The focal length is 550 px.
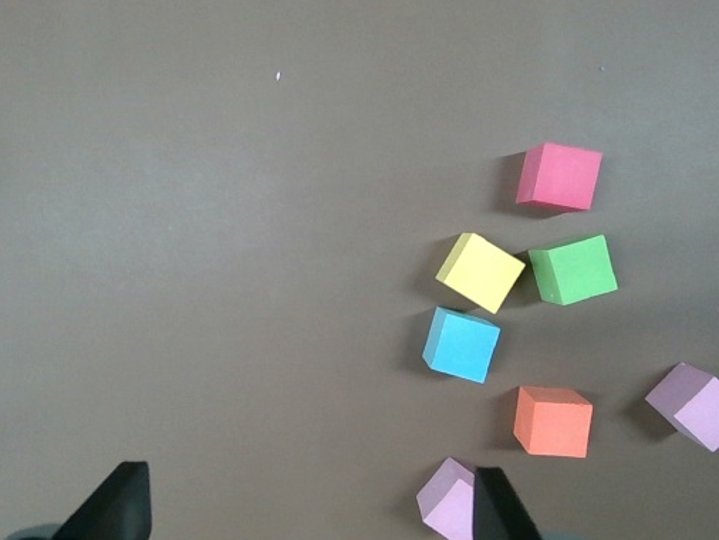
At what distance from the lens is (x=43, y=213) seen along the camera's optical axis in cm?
61.6

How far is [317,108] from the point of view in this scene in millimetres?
615

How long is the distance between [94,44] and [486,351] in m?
0.542

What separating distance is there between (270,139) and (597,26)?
0.381 metres

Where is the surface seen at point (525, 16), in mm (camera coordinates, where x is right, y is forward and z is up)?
(181, 613, 278)

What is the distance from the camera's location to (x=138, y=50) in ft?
1.989

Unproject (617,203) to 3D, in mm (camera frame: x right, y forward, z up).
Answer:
(292, 630, 74)

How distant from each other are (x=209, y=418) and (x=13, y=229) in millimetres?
311

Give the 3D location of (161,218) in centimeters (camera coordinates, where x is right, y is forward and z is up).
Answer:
(-22.4, 61.9, 5.8)

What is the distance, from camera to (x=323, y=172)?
620mm

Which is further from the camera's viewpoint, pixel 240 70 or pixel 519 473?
pixel 519 473

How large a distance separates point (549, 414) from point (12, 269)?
622mm

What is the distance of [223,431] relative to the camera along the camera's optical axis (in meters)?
0.638

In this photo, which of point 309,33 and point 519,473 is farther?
point 519,473

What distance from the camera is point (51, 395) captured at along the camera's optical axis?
63.1 cm

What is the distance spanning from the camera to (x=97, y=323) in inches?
24.63

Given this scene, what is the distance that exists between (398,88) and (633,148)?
272 mm

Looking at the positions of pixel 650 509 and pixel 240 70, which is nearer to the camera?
pixel 240 70

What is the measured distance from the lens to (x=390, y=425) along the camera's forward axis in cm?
64.2

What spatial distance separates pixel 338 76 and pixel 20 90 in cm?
35.5

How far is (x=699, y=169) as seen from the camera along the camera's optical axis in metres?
0.629
